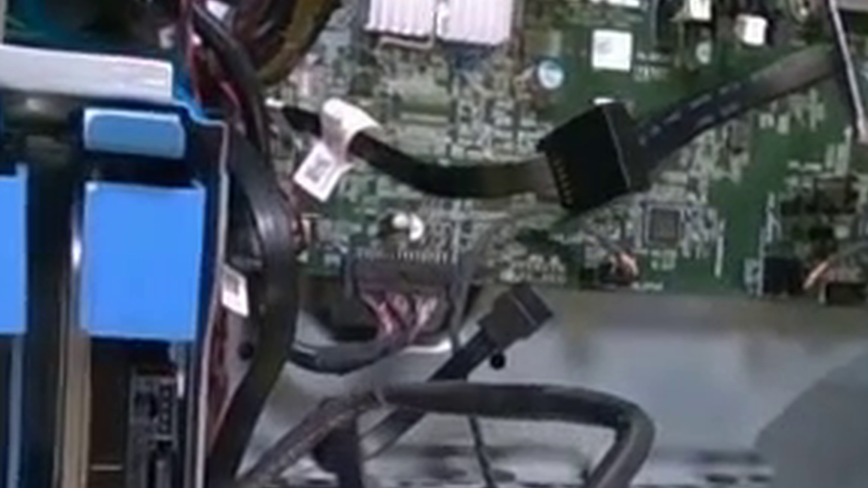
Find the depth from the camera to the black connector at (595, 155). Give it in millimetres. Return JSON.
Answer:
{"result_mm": 174}
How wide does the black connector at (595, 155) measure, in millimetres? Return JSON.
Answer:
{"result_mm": 14}
